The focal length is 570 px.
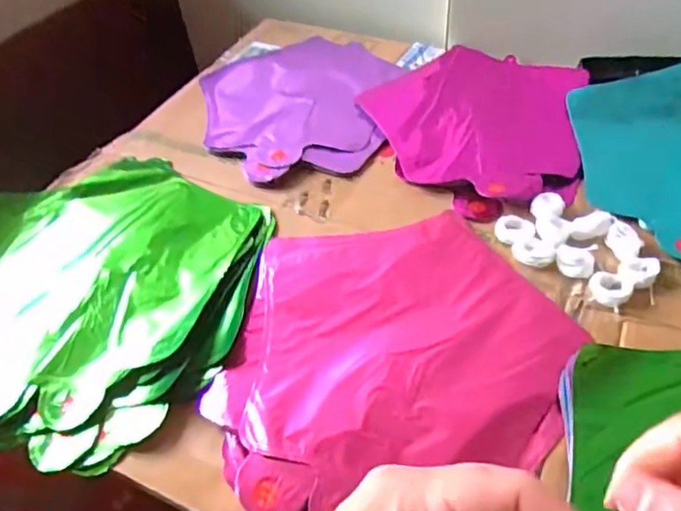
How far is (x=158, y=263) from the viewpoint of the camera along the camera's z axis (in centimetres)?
48.9

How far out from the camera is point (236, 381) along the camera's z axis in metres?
0.399

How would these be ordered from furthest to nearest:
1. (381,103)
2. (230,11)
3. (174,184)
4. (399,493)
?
(230,11), (381,103), (174,184), (399,493)

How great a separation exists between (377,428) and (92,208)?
12.74 inches

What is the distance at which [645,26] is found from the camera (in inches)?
27.82

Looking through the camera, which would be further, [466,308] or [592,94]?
[592,94]

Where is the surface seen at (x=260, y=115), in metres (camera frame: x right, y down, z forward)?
(-0.087, -0.154, 0.633)

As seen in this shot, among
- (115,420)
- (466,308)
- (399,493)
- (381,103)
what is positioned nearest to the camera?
(399,493)

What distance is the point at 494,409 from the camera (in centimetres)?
37.1

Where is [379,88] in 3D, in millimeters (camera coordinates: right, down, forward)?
(45, -191, 651)

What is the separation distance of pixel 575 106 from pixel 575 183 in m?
0.106

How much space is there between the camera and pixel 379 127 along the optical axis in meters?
0.594

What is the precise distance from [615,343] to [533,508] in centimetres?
28.5

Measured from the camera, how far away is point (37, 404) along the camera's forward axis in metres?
0.406

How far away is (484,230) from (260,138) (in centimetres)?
25.5

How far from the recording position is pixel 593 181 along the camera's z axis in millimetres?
511

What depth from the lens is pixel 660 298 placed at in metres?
0.419

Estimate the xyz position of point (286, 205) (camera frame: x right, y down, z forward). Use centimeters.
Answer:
(-4.9, -4.6, 52.6)

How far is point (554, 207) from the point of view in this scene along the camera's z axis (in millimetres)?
490

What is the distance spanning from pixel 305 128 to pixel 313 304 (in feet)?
0.789

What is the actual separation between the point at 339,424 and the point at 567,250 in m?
0.227
